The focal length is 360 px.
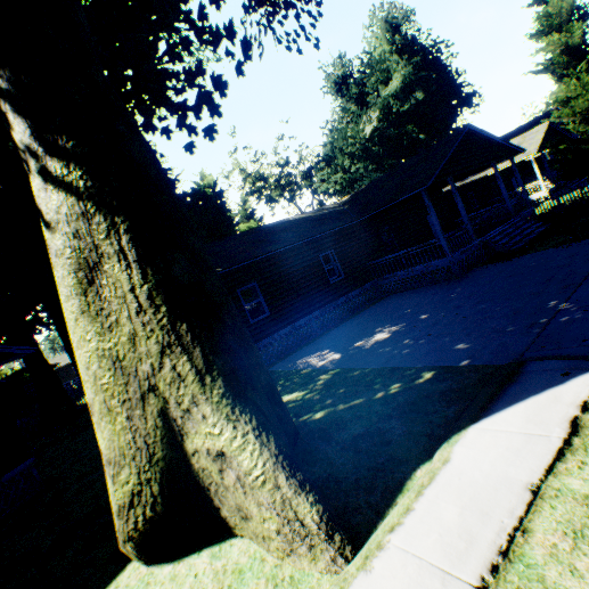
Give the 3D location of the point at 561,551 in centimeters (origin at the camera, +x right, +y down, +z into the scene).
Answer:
(234, 225, 319)

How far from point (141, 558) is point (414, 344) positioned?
25.6 feet

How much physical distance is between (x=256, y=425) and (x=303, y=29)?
716 inches

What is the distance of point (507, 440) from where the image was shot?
15.8ft

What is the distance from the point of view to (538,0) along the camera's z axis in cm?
2168

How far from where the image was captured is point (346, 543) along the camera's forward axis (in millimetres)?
4280

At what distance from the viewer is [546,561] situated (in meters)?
3.17

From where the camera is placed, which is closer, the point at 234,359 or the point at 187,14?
the point at 234,359

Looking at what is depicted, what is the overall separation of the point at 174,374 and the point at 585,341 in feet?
23.1

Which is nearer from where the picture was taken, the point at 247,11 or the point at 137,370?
the point at 137,370

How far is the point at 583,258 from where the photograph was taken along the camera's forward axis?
1132 cm

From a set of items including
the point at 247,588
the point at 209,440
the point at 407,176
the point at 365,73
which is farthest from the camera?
the point at 365,73

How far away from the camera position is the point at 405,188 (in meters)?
17.0

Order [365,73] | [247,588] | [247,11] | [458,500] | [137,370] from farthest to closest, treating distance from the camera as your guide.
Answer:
[365,73]
[247,11]
[137,370]
[247,588]
[458,500]

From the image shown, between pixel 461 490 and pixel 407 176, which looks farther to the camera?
pixel 407 176

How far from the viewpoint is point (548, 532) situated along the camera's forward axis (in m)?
3.40

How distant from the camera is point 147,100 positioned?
50.0ft

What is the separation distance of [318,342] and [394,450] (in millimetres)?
10238

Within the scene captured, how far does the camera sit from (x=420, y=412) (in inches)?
262

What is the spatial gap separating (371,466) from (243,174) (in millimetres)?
58427

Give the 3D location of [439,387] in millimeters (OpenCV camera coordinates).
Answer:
(2901, 1862, 7257)

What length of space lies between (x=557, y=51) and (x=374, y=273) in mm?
18666

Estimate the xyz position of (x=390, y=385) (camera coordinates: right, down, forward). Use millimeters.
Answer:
(2212, 2089, 8387)
